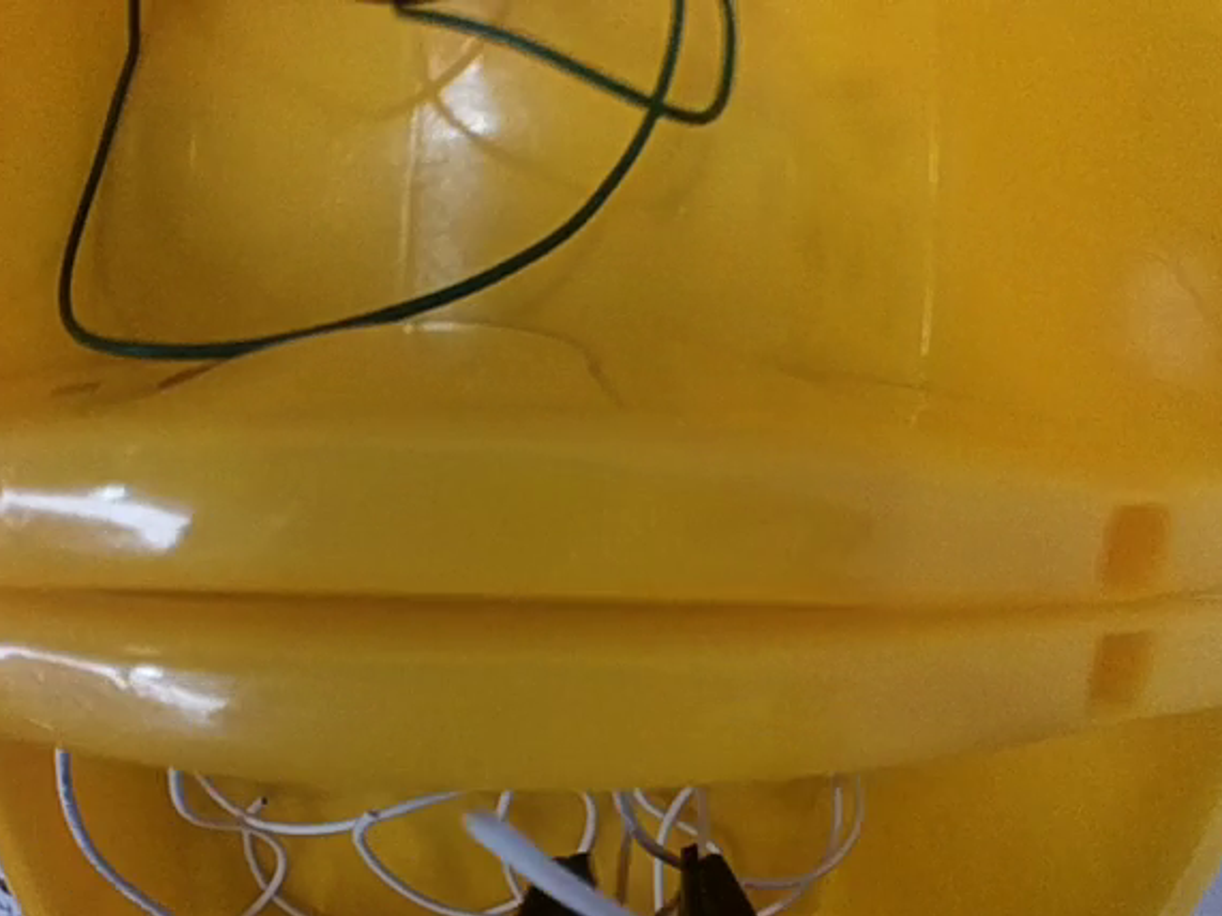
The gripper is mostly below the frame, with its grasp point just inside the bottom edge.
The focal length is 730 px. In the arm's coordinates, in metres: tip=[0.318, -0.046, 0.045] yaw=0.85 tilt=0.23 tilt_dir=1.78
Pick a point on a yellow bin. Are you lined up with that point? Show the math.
Yellow bin: pixel (874, 459)
Going straight down, the gripper lands at: (604, 752)
Error right in the image: about 0.010 m
Error up in the image: about 0.066 m
Image right, in the arm's axes = (cos(yaw), sin(yaw)) = (cos(0.85), sin(0.85)) = (0.660, 0.751)
Image up, in the arm's axes = (-sin(yaw), cos(yaw)) = (-0.751, 0.660)
Move = error right * image right + error up * image up = 0.010 * (0.660, 0.751) + 0.066 * (-0.751, 0.660) = (-0.043, 0.051) m
Target = tip + move = (0.318, -0.046) + (-0.043, 0.051) = (0.275, 0.005) m
Distance to move = sqrt((-0.043)^2 + 0.051^2) = 0.067 m
Lined up (within 0.02 m)? 0.067 >= 0.02, so no
